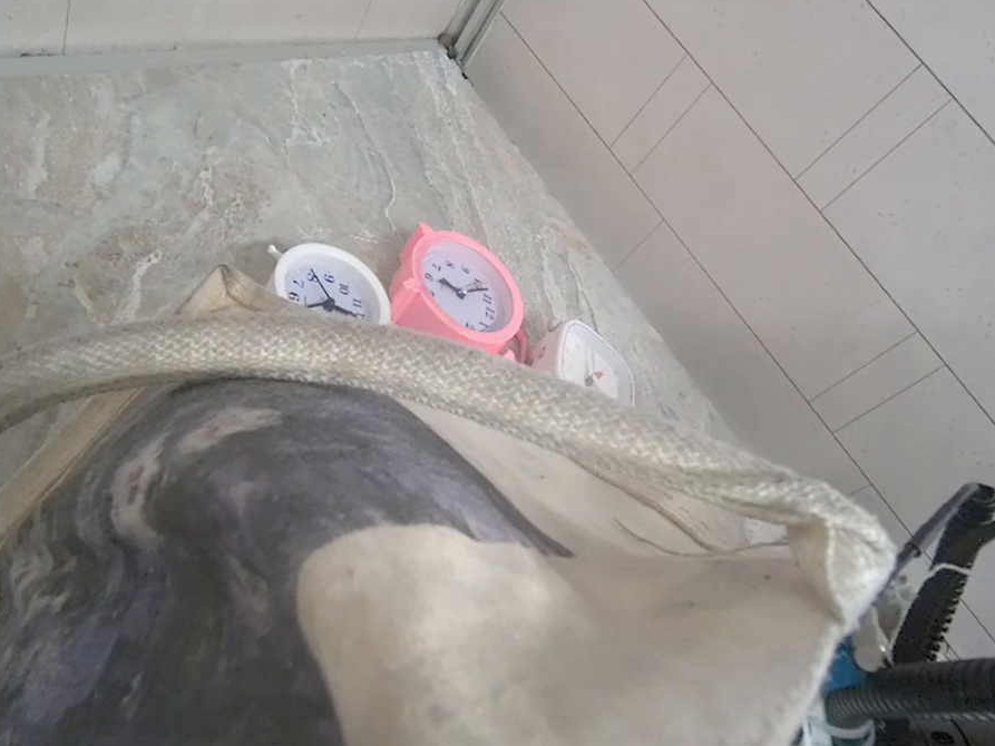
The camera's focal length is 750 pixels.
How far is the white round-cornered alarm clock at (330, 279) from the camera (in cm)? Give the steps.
Physical span: about 8.3 cm
Opposite edges: (274, 268), (384, 290)
Span in the image = sqrt((384 - 274)^2 + (290 - 268)^2) = 112 px
Distance from the camera = focal length * physical span / span in the image = 750 * 8.3 / 112 = 55.6 cm
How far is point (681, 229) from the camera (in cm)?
78.1
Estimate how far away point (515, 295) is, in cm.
61.8
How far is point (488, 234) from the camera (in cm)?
69.7
